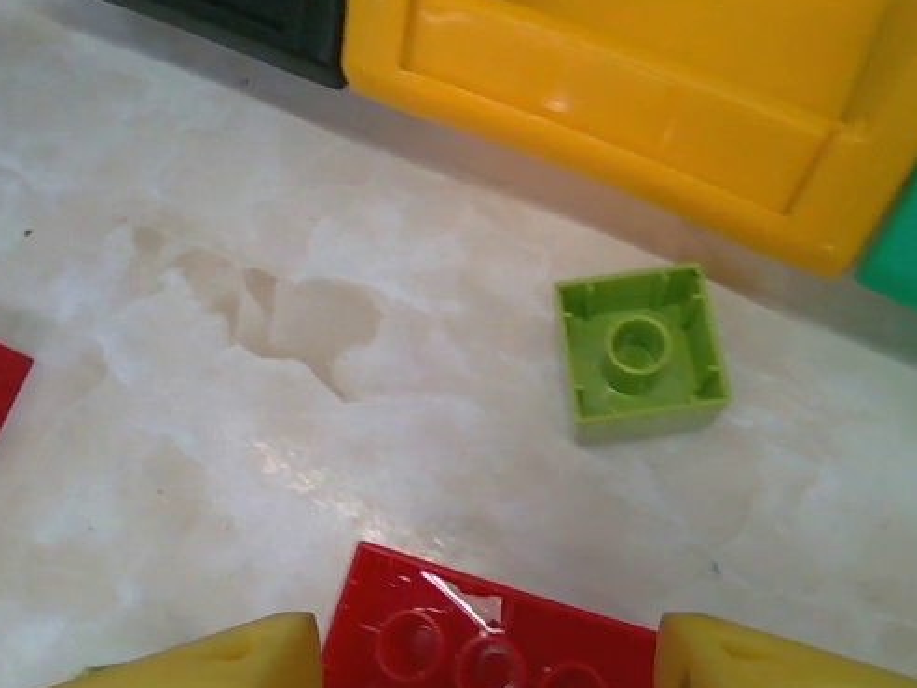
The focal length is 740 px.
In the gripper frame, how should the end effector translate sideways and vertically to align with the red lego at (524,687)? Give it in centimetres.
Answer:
1cm right; 4cm down
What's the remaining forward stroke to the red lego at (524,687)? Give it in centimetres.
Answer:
3cm
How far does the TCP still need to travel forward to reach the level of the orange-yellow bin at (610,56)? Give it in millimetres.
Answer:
92mm
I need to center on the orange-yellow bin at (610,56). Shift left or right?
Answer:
Right
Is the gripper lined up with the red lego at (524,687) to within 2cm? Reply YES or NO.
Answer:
NO
